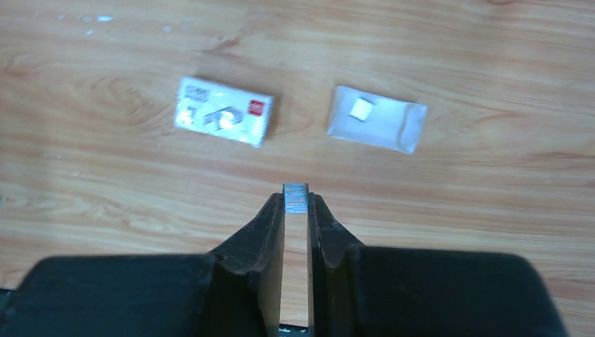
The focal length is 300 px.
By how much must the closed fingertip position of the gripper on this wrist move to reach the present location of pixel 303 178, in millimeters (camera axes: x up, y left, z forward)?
(10, -12, 58)

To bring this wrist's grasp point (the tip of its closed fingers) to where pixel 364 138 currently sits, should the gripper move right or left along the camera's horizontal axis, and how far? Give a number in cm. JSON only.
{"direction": "right", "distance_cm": 5.2}

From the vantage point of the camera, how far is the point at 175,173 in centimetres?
20.9

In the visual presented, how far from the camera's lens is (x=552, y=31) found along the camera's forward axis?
176mm

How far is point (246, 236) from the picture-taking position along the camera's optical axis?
0.305 feet

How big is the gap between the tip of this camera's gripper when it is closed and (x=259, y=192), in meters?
0.06

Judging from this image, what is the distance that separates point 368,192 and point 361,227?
0.03 m

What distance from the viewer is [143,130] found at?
201mm

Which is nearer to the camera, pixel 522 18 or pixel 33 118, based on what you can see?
pixel 522 18

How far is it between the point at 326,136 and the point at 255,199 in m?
0.07

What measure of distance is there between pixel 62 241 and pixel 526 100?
1.119 ft

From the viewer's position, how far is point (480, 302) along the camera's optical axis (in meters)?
0.03

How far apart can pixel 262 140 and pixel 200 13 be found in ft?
0.28

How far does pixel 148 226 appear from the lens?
0.727 feet

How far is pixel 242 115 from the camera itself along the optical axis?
0.579 ft

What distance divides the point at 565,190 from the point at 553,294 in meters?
0.09

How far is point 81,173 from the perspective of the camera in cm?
21.1

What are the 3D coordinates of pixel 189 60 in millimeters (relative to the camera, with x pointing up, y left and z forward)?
(67, 66, 187)

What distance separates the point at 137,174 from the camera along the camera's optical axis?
0.21m

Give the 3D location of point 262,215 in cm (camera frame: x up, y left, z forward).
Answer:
(-1.8, 1.2, 11.3)

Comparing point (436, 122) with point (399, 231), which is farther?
point (399, 231)

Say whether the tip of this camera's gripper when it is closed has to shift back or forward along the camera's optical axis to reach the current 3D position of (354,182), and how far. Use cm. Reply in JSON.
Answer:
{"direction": "forward", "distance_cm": 5.7}

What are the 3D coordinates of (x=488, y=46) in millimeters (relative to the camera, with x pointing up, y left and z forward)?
(72, -117, 179)

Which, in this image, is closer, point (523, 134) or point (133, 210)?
point (523, 134)
